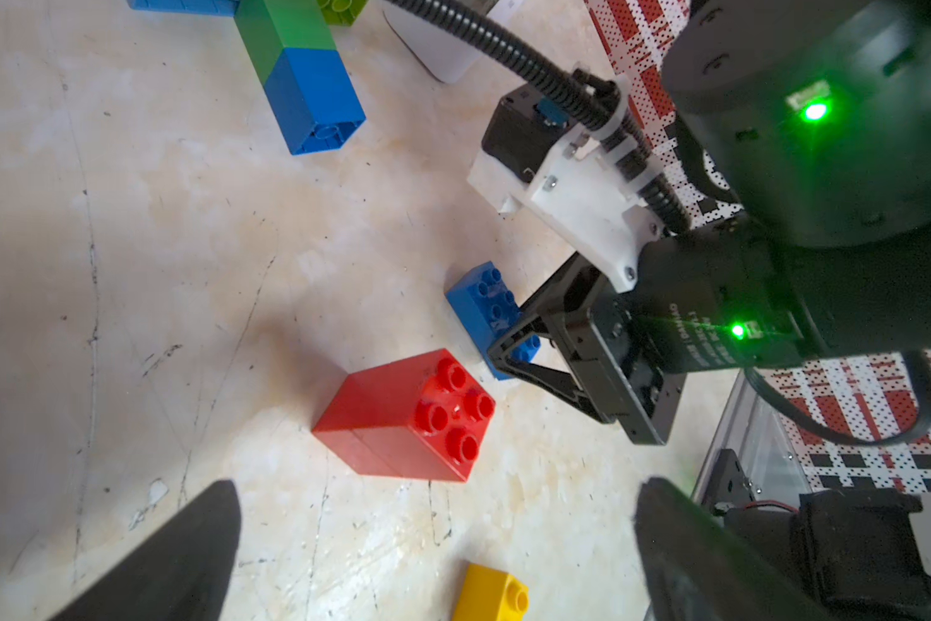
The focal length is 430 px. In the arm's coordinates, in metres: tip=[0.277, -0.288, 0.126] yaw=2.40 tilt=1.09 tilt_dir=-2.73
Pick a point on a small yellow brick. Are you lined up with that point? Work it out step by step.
Small yellow brick: pixel (491, 607)
Where the gripper would land if lowered straight down: (268, 499)
Gap right in the image ~ 0.105 m
Gap up in the image ~ -0.042 m
Image right, in the arm's axes = (cos(yaw), sin(yaw)) = (cos(2.40), sin(2.40)) = (-0.737, 0.675)
Image up, in the arm's axes = (-sin(yaw), cos(yaw)) = (-0.675, -0.737)
Move = gap right * image right + gap up * image up = 0.105 * (-0.737, 0.675) + (-0.042) * (-0.675, -0.737) = (-0.049, 0.102) m
New position = tip + move = (0.277, -0.288) + (-0.049, 0.102) = (0.228, -0.186) m
Length of the move = sqrt((-0.049)**2 + 0.102**2) = 0.113 m
Lined up (within 0.02 m)? 0.113 >= 0.02, so no
